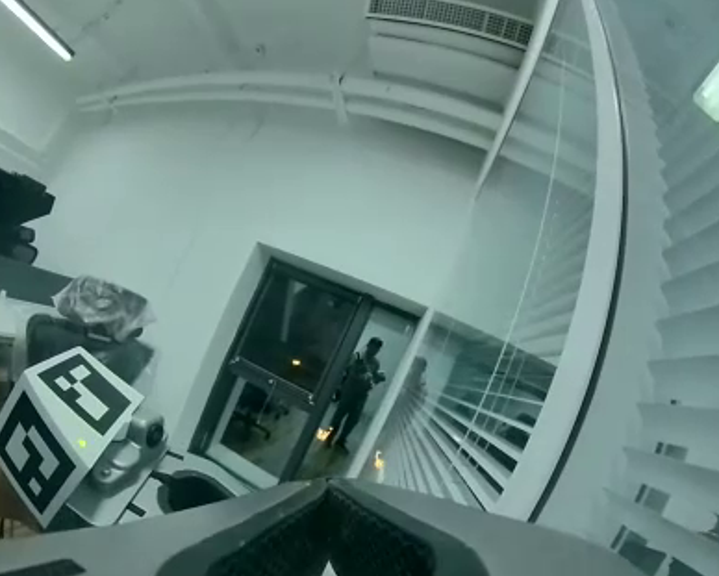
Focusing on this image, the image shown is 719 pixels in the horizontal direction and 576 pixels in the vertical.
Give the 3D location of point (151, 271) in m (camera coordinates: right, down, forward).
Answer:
(-1.695, -0.201, 1.966)

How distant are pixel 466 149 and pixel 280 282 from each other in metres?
1.712

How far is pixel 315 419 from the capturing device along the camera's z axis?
1810 mm

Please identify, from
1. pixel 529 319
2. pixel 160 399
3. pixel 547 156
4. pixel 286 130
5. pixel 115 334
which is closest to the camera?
pixel 529 319

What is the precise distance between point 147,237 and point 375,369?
222.0 centimetres

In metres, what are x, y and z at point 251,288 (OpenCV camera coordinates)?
(-0.816, -0.017, 2.030)

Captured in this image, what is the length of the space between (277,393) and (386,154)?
194.2cm

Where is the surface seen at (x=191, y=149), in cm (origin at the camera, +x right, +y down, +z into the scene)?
(-153.3, -138.1, 232.6)

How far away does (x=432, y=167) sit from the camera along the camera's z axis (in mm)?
1978

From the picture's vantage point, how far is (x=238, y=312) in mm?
1961

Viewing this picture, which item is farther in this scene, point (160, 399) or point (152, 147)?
point (152, 147)

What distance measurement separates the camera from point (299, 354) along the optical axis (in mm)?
1964

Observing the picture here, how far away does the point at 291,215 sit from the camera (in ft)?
6.494

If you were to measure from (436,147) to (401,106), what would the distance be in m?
0.449

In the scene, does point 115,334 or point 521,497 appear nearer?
point 521,497

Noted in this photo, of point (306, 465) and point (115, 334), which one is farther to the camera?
point (306, 465)

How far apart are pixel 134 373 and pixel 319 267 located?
4.202ft

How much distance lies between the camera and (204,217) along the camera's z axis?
2058mm

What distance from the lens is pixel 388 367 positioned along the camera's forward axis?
6.313 ft

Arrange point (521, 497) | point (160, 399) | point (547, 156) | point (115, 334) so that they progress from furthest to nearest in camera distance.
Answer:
point (160, 399) → point (115, 334) → point (547, 156) → point (521, 497)

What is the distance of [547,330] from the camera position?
0.245 meters

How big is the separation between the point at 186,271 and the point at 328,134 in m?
1.551

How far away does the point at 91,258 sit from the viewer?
6.882 ft
